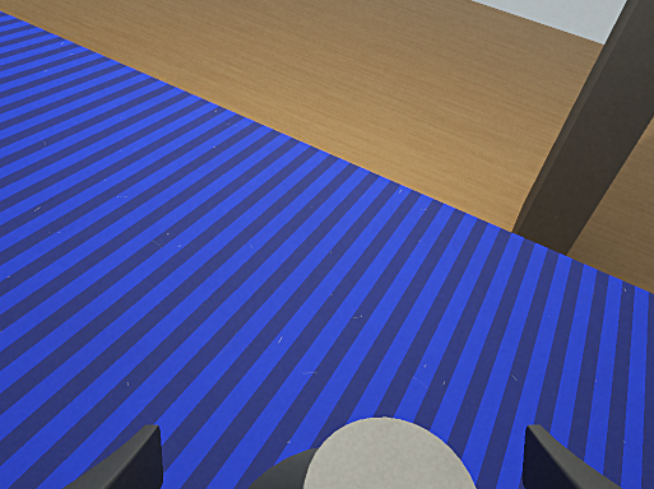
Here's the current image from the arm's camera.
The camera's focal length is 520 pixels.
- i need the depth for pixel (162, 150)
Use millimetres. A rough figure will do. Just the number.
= 371
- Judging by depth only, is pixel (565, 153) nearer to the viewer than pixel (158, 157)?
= No.
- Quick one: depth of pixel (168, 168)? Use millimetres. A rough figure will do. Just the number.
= 356
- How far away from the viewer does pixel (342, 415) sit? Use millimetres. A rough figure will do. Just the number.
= 238
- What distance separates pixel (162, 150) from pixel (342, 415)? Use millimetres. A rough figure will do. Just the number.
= 231
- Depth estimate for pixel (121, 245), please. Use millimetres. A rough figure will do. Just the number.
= 296
